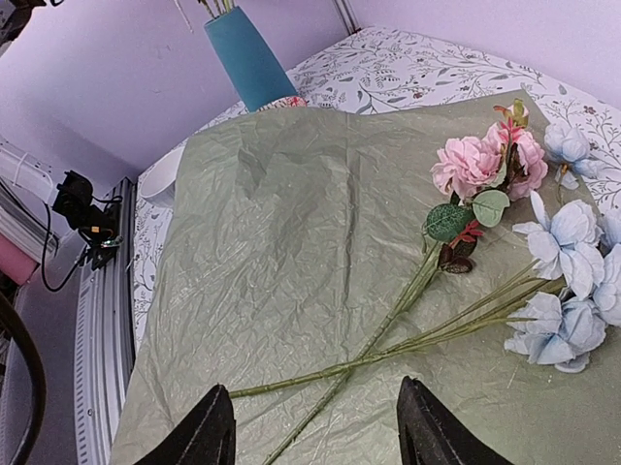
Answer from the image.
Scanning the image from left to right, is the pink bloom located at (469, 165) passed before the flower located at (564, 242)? Yes.
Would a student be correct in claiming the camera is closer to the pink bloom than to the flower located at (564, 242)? No.
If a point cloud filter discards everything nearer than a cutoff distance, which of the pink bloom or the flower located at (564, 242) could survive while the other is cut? The pink bloom.
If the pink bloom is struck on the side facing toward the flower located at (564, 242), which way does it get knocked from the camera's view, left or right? Left.
